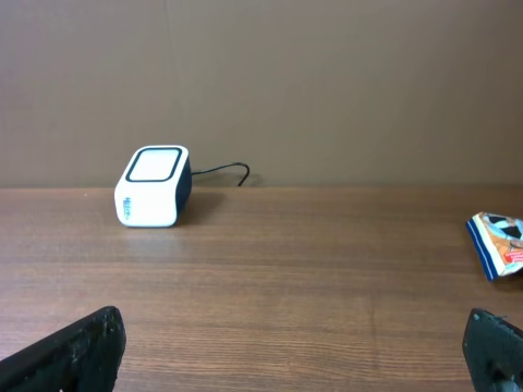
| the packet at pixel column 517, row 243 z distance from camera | 40.2 cm |
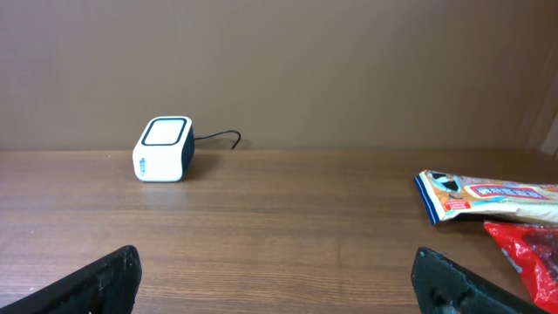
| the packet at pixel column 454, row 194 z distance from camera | 40.1 cm |
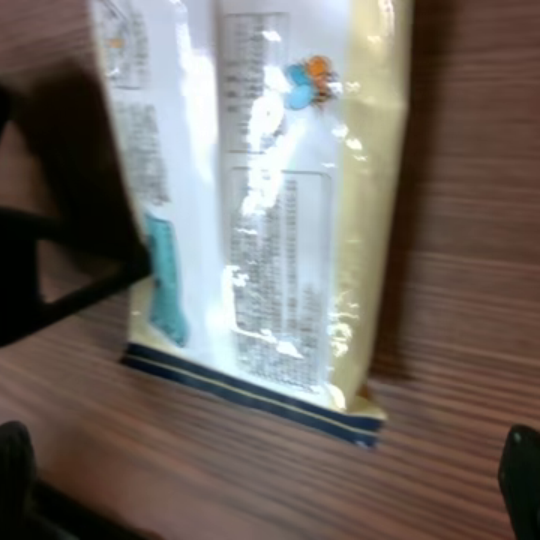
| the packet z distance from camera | 15.1 cm |
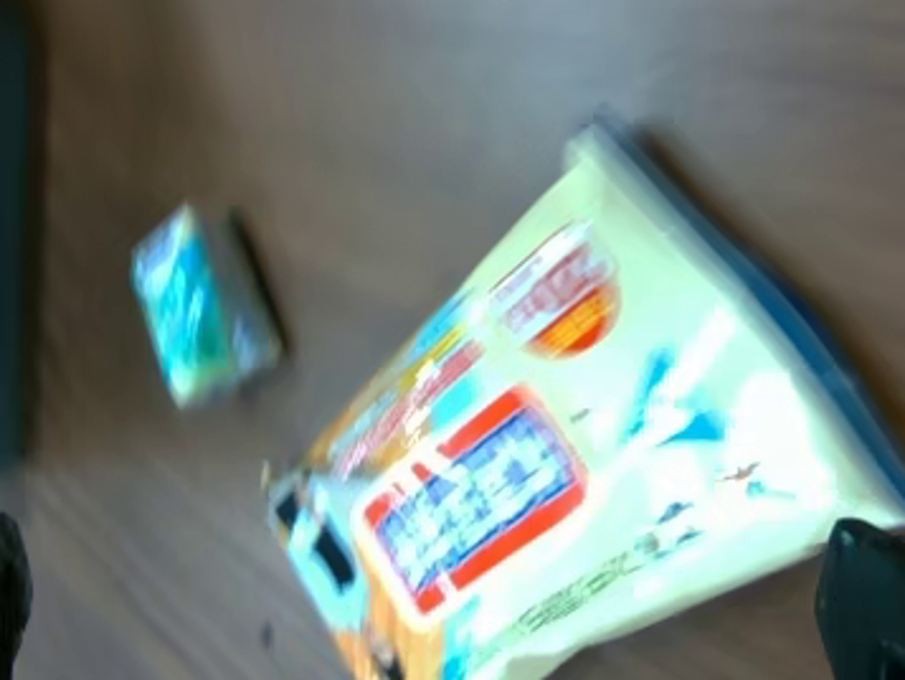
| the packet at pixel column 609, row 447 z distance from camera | 24.6 cm |
